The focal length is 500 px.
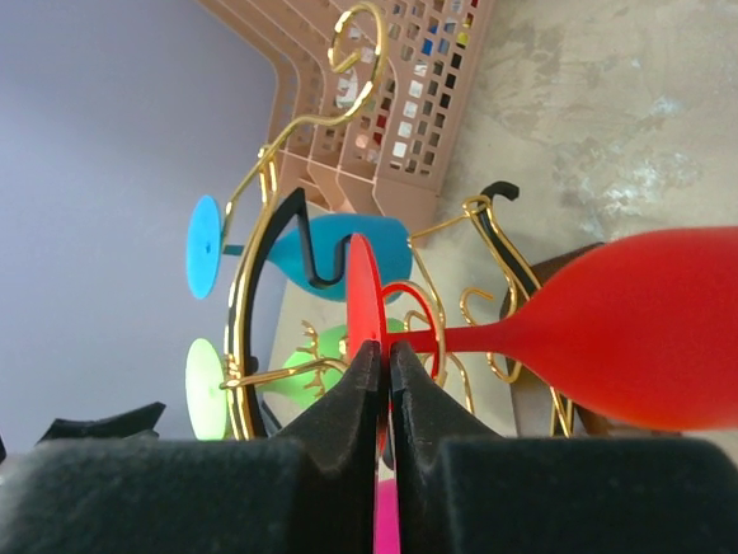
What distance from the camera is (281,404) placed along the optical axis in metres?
0.875

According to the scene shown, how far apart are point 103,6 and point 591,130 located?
636 millimetres

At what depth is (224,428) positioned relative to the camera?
0.316 metres

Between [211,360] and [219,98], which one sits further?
[219,98]

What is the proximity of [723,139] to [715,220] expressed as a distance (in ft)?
0.183

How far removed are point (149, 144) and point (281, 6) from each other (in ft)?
1.004

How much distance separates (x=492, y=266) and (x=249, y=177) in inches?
10.72

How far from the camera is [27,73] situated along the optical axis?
65.3 centimetres

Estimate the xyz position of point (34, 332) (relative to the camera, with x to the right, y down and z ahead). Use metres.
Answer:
(-0.490, 0.082, 0.743)

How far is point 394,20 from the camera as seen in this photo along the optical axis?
47.4cm

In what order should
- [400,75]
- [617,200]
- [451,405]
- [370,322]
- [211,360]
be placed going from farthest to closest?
[400,75] → [617,200] → [211,360] → [370,322] → [451,405]

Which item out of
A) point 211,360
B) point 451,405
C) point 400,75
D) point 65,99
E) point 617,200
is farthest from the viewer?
point 65,99

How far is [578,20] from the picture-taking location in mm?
436

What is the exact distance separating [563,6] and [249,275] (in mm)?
389

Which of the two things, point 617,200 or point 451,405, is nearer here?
point 451,405

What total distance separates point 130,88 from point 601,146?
0.630 m

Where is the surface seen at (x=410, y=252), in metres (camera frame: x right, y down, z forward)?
(0.036, -0.021, 0.429)

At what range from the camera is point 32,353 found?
29.50 inches

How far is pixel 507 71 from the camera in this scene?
19.65 inches

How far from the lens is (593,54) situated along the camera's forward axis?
0.421 m

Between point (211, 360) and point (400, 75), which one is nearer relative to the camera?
point (211, 360)

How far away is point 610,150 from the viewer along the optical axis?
1.311 ft

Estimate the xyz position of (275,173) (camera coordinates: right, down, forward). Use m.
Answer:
(-0.054, -0.059, 0.292)
